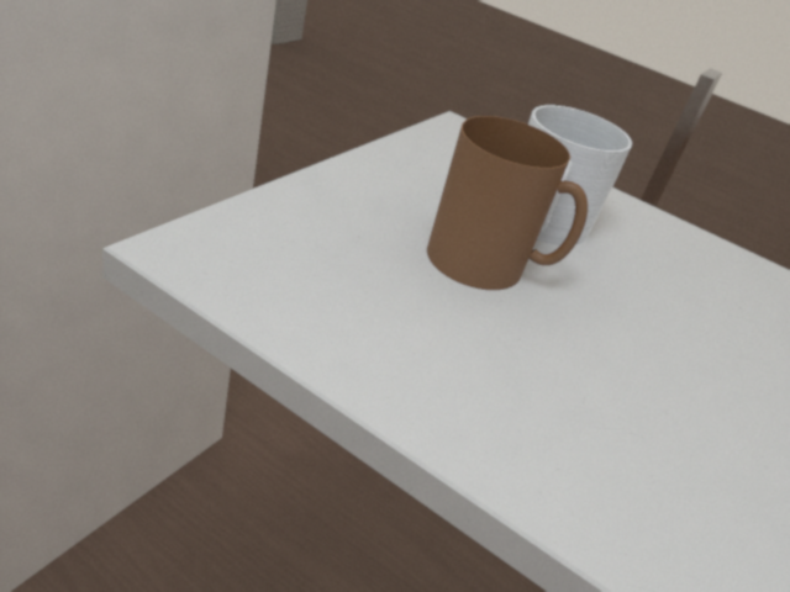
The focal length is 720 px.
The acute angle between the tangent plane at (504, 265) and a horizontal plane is 89 degrees.
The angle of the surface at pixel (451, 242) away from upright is 1 degree.
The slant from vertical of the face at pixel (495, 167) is 0 degrees.
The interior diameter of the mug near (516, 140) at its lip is 8.6 centimetres.
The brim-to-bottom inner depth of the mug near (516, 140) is 10.9 centimetres.
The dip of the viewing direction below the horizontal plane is 35 degrees.
